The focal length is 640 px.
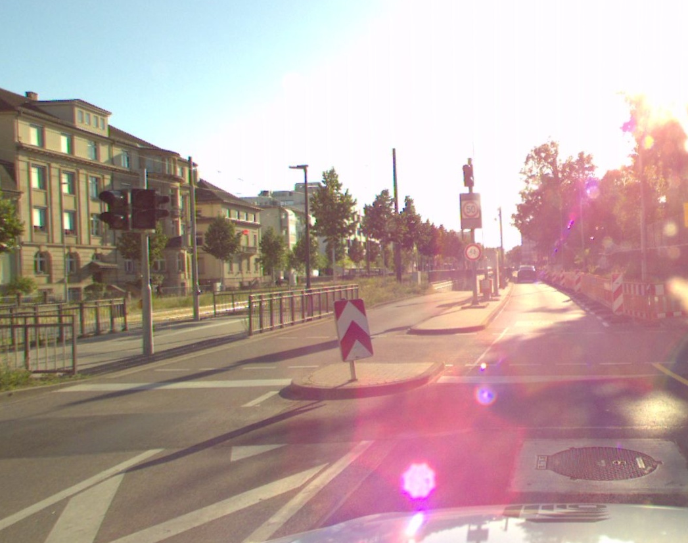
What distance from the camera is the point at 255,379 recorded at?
997 centimetres

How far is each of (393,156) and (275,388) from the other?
37.1 metres

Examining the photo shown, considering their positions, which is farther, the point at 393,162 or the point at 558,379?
the point at 393,162

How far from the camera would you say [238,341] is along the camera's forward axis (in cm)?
1545

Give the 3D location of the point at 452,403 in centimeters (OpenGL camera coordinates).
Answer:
(123, -148, -719)

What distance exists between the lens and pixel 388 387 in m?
8.09

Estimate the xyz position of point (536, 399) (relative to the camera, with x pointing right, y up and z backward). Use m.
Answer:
(2.20, -1.47, -7.09)

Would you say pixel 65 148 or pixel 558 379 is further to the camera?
pixel 65 148

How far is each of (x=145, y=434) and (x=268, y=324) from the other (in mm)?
10535

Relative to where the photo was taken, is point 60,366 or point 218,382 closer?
point 218,382

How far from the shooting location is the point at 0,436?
24.5 ft

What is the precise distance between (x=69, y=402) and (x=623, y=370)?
23.7 ft

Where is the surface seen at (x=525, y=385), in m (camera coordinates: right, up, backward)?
(2.31, -1.46, -7.93)

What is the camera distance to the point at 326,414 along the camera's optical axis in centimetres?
761

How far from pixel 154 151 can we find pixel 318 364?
73.2 meters

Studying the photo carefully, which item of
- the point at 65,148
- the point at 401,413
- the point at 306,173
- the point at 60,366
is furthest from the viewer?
the point at 65,148

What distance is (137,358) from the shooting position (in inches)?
527

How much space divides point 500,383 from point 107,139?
72.4 meters

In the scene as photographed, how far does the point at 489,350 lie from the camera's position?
37.8 ft

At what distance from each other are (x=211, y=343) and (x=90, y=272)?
60155mm

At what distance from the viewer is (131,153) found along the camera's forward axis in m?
79.0

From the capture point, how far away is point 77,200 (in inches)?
2789

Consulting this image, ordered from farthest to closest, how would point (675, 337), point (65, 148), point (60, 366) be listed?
point (65, 148), point (60, 366), point (675, 337)
